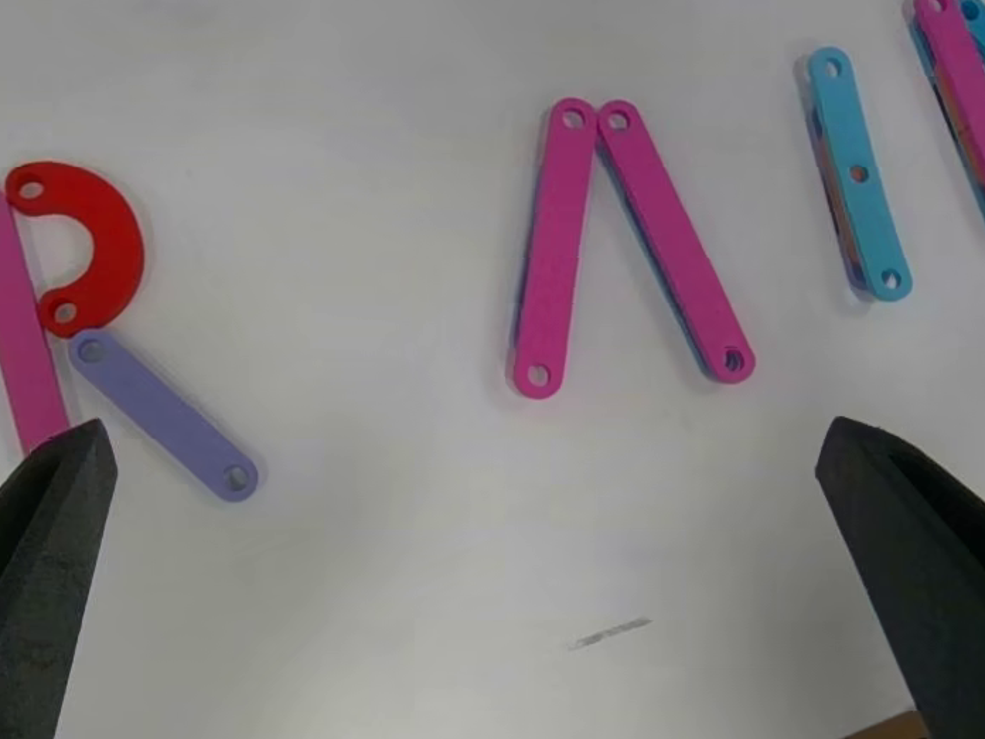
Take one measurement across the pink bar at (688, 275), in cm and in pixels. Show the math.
True size ≈ 13.2 cm
Edges: (608, 102), (737, 381)
Apparent size = √((737 - 608)² + (381 - 102)²) = 307 px
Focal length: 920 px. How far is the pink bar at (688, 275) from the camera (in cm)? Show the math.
Depth = focal length × true size / apparent size = 920 × 13.2 / 307 = 39.6 cm
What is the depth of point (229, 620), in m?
0.340
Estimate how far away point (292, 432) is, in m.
0.355
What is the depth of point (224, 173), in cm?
36.7
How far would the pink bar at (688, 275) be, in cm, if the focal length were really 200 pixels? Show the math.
Depth = focal length × true size / apparent size = 200 × 13.2 / 307 = 8.6 cm
